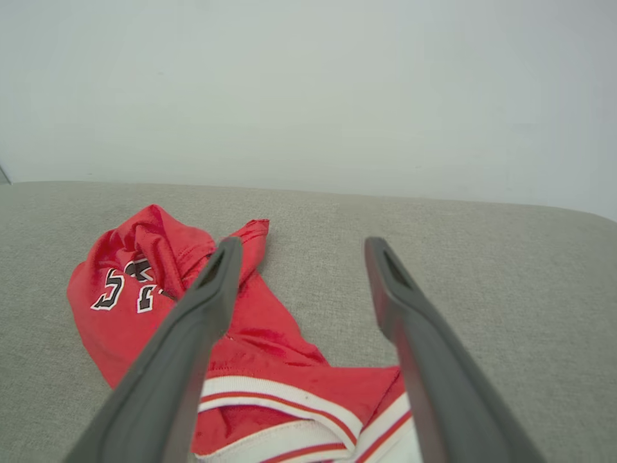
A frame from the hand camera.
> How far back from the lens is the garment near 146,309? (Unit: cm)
23.0 centimeters
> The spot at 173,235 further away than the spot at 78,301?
yes
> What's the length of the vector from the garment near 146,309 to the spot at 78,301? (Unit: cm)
6.3 centimeters
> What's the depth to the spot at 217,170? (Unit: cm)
66.4 centimeters
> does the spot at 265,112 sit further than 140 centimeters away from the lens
no
